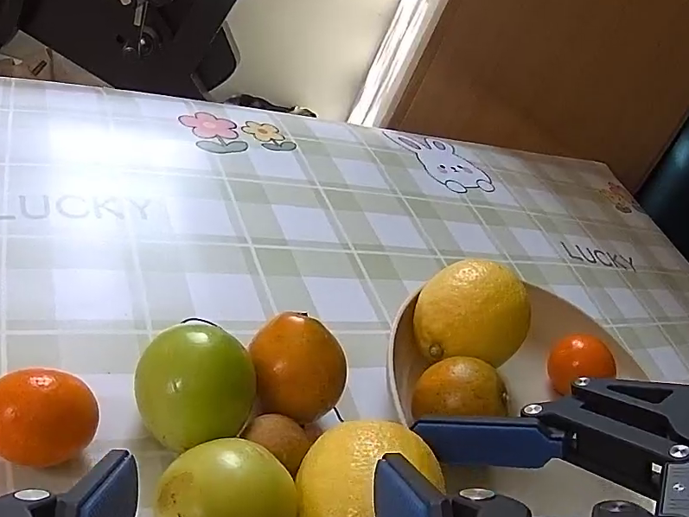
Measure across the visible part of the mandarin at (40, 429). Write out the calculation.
Actual span ≈ 3.5 cm
Edge pixels: (40, 367), (40, 469)
Span in pixels = 469 - 367 = 102 px
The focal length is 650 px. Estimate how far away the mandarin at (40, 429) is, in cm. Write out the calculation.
Distance from the camera = focal length * actual span / span in pixels = 650 * 3.5 / 102 = 22.3 cm
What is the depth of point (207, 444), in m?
0.208
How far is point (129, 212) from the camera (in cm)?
33.8
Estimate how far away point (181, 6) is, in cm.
98.4
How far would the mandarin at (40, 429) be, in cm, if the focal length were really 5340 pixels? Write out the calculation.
Distance from the camera = focal length * actual span / span in pixels = 5340 * 3.5 / 102 = 183.2 cm
